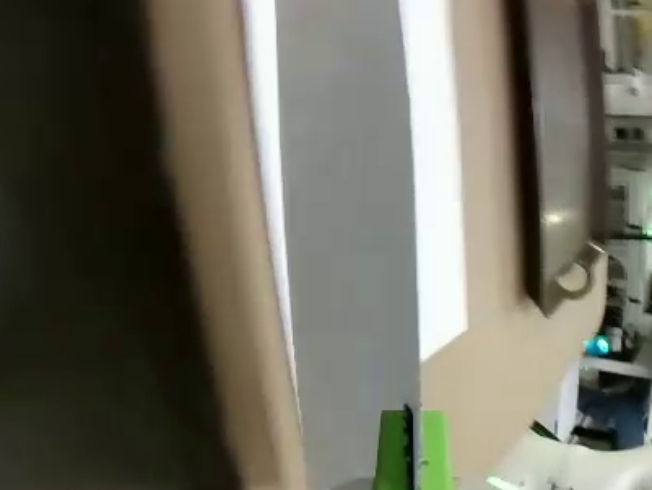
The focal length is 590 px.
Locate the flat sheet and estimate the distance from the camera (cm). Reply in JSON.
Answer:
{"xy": [438, 158], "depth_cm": 46.1}

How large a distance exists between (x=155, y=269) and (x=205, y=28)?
12.1 centimetres

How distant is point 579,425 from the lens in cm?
258.0

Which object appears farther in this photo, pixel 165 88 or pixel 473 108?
pixel 473 108

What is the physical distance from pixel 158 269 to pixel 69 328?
0.05 metres

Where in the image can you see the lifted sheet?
(342, 220)

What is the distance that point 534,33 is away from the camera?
1.931 ft

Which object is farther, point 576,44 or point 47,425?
point 576,44

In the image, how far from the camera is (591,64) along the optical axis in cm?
73.5

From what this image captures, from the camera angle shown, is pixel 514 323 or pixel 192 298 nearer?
pixel 192 298

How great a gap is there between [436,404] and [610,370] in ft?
7.79

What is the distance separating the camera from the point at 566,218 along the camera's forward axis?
0.71m

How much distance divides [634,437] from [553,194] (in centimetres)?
226.3

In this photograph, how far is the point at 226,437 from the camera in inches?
12.01

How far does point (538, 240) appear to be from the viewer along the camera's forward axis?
1.931 feet

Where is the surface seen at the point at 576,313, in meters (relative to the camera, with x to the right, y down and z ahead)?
(0.373, 0.100, 0.815)

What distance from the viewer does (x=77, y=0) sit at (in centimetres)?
22.2

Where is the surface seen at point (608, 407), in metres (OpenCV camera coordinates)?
(1.342, 0.772, 2.491)

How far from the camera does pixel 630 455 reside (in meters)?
0.81
